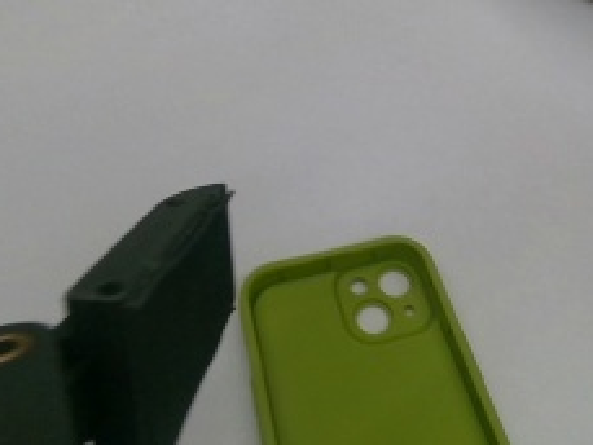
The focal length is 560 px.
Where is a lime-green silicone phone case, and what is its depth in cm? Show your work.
Location: (379, 425)
Edges: (258, 405), (474, 362)
Apparent size = sqrt((474 - 258)**2 + (405 - 362)**2) = 220 px
Real size ~ 7.6 cm
Depth = focal length * real size / apparent size = 560 * 7.6 / 220 = 19.3 cm
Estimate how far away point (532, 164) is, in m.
0.27
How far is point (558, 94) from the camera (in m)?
0.31
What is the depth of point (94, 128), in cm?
27.5
